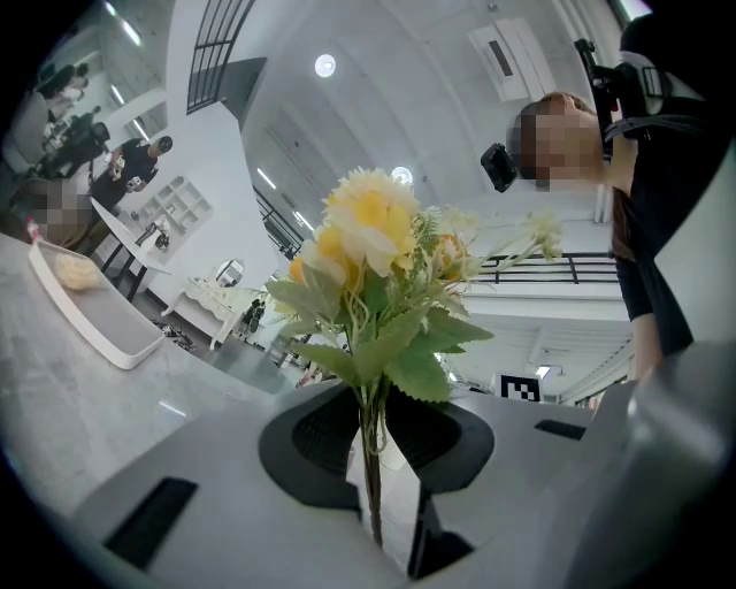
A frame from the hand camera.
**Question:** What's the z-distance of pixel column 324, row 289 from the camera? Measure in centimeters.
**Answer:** 9.8

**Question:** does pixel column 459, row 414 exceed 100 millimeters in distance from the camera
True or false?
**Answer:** false

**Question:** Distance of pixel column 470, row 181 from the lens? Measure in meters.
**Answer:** 3.239

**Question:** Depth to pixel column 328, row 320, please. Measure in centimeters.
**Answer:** 10.0

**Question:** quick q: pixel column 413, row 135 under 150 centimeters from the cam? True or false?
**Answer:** false

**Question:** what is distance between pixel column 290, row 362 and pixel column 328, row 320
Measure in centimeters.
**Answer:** 586.6

